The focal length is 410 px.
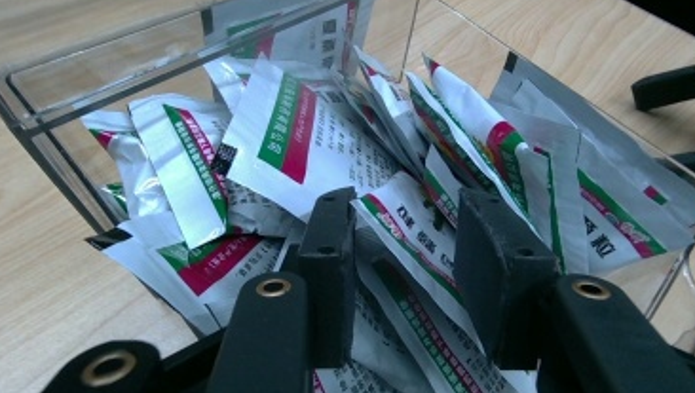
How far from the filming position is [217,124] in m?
0.140

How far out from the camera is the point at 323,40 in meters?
0.165

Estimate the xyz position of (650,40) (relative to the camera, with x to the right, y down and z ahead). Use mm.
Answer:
(271, -139, 354)

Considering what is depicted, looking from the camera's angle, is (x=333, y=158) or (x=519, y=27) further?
(x=519, y=27)

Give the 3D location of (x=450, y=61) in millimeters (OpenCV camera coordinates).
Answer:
(44, -57, 174)

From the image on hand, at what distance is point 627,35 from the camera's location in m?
0.356

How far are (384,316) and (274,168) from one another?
49 millimetres

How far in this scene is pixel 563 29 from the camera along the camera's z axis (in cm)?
35.0

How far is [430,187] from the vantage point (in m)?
0.124

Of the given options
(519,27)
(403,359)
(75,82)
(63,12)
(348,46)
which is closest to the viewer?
(403,359)

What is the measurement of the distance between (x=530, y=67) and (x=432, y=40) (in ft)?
0.160

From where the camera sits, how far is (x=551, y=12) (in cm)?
36.4

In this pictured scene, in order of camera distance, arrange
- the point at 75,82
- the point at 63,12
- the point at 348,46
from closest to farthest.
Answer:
the point at 75,82 < the point at 348,46 < the point at 63,12

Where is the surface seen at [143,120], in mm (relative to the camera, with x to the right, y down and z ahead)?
(-66, -25, 137)

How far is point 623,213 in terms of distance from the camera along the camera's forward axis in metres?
0.127

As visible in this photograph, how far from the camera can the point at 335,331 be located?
7.4 cm

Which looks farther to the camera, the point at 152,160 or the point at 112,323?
the point at 112,323

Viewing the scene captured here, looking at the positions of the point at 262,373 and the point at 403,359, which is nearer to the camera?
the point at 262,373

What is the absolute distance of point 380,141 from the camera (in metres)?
0.161

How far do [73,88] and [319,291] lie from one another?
0.344 ft

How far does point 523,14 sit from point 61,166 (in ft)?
1.224

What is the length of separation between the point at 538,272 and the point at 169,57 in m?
0.133

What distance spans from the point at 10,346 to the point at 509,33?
1.243ft
